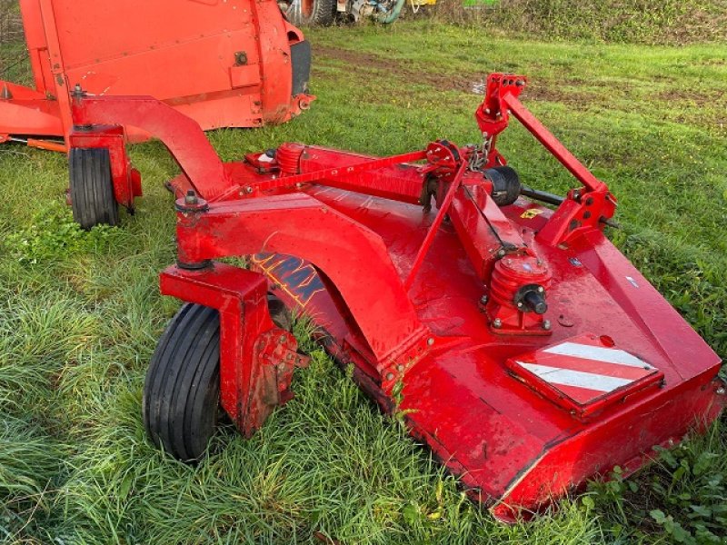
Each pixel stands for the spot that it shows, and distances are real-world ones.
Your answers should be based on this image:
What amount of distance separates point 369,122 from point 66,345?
440cm

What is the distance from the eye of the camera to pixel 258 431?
7.32ft

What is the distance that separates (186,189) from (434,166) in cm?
166

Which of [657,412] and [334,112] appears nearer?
[657,412]

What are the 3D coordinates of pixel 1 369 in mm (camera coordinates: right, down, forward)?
(-1466, 392, 2525)

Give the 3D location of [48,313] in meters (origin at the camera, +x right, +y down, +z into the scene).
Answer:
(-1.48, 0.19, 2.93)

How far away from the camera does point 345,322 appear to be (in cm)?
239

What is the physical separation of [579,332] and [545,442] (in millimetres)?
685

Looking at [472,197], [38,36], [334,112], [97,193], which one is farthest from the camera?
[334,112]

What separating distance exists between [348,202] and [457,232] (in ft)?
2.98

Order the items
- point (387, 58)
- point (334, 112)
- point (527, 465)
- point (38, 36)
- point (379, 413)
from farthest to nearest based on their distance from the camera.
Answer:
1. point (387, 58)
2. point (334, 112)
3. point (38, 36)
4. point (379, 413)
5. point (527, 465)

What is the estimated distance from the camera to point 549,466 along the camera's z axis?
6.68 feet

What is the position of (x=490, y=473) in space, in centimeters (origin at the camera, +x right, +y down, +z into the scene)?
(41, 65, 200)

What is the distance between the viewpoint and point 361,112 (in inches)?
269

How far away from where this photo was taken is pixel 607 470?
2238mm

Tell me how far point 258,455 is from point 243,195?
1445 mm

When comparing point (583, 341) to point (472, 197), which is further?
point (472, 197)

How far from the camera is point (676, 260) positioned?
3.90m

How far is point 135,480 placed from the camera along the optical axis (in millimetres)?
2082

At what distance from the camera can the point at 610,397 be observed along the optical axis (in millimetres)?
2141

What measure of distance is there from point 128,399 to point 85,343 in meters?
0.60

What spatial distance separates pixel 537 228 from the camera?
11.4ft

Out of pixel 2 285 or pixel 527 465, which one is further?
pixel 2 285
